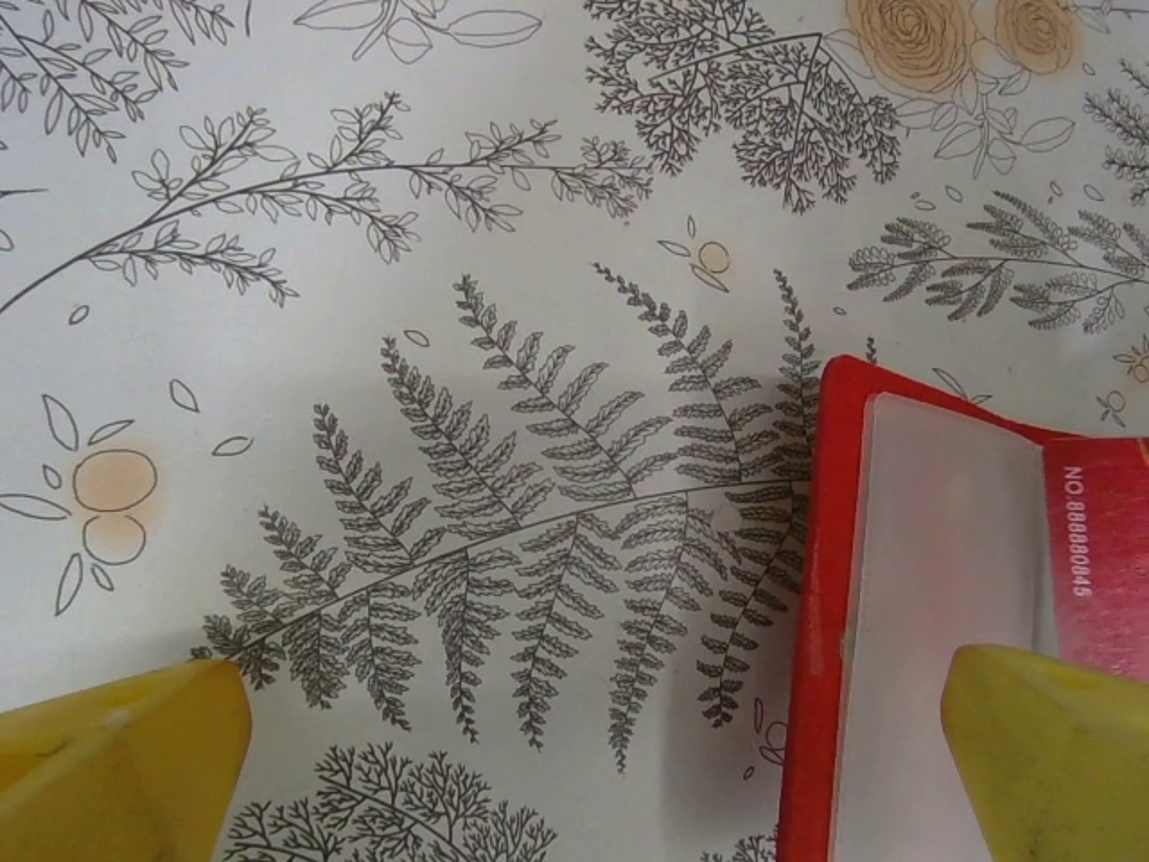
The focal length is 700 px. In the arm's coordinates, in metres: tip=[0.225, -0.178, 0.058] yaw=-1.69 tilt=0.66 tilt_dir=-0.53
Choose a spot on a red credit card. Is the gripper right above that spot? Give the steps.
Red credit card: pixel (1096, 476)
Where the gripper would land: (523, 641)
Offset right in the image ≈ 0.125 m
Offset up in the image ≈ 0.032 m
Image right, in the arm's axes = (cos(yaw), sin(yaw)) = (cos(-1.69), sin(-1.69)) = (-0.119, -0.993)
Image up, in the arm's axes = (-sin(yaw), cos(yaw)) = (0.993, -0.119)
Move = offset right * image right + offset up * image up = 0.125 * (-0.119, -0.993) + 0.032 * (0.993, -0.119) = (0.017, -0.128) m
Target = tip + move = (0.225, -0.178) + (0.017, -0.128) = (0.242, -0.306) m
Length of the move = sqrt(0.017^2 + (-0.128)^2) = 0.129 m
Lined up (within 0.02 m)? 0.129 >= 0.02, so no
